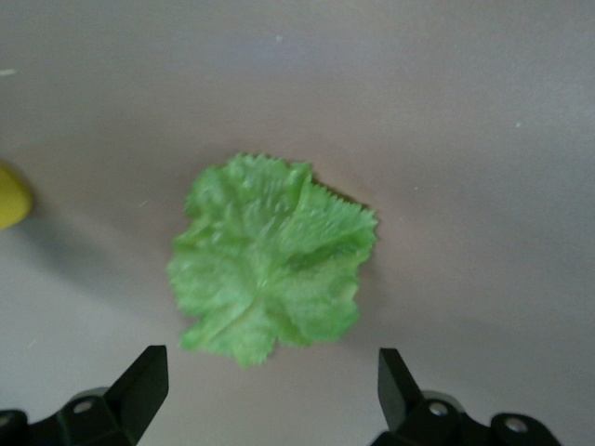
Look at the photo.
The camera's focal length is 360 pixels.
> which direction does the yellow squeeze bottle need to go to line up with the gripper, right or left as seen in the picture?
right
> Which direction, right or left, gets the yellow squeeze bottle over to the lettuce leaf?
right
